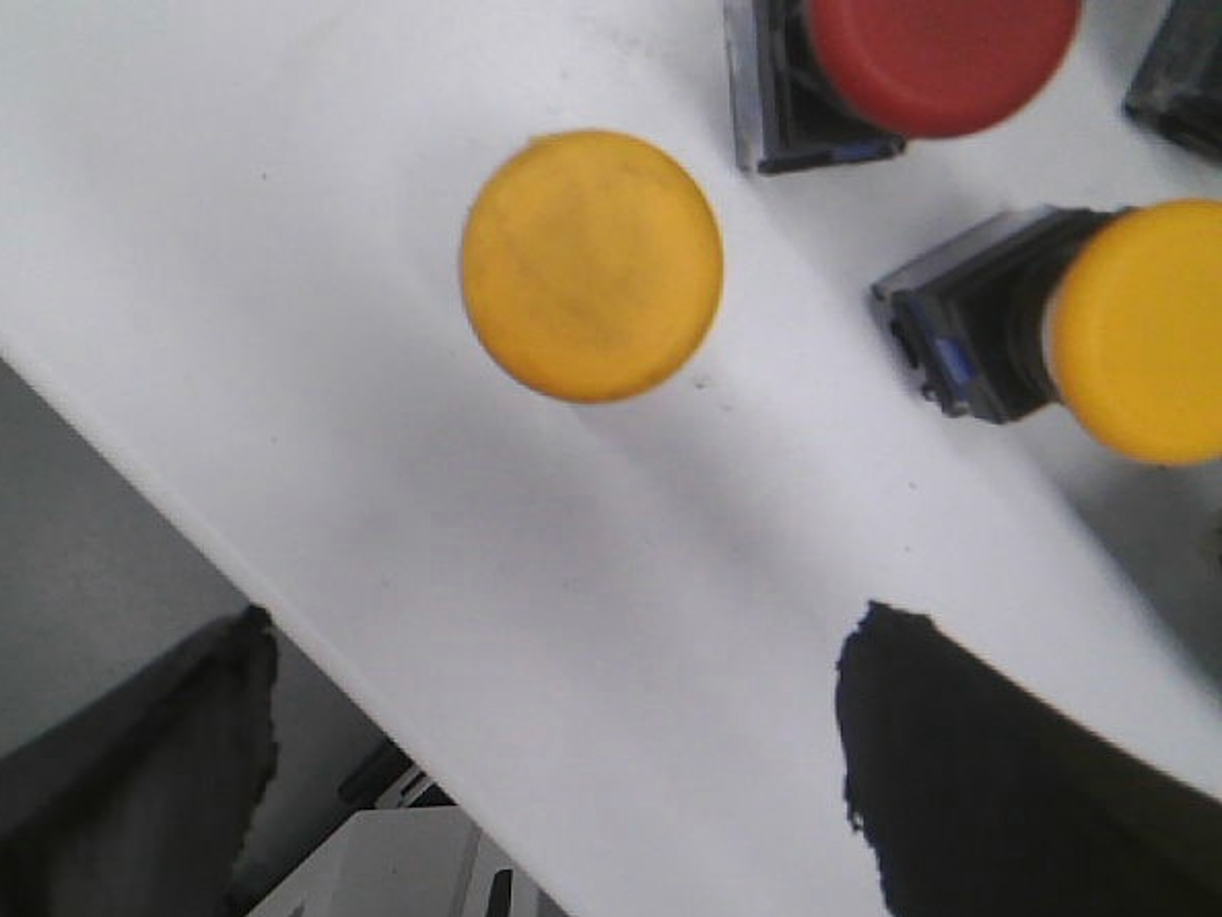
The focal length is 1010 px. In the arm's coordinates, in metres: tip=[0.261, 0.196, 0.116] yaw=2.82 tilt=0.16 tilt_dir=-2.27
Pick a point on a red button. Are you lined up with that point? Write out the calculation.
Red button: pixel (922, 66)
Where the gripper would land: (522, 496)
Offset right in the image ≈ 0.050 m
Offset up in the image ≈ 0.081 m
Image right, in the arm's axes = (cos(yaw), sin(yaw)) = (cos(2.82), sin(2.82)) = (-0.949, 0.316)
Image up, in the arm's axes = (-sin(yaw), cos(yaw)) = (-0.316, -0.949)
Move = offset right × image right + offset up × image up = 0.050 × (-0.949, 0.316) + 0.081 × (-0.316, -0.949) = (-0.073, -0.061) m
Goal = tip + move = (0.261, 0.196) + (-0.073, -0.061) = (0.188, 0.135) m
Length of the move = √((-0.073)² + (-0.061)²) = 0.095 m
Lined up (within 0.02 m)? 0.095 ≥ 0.02, so no
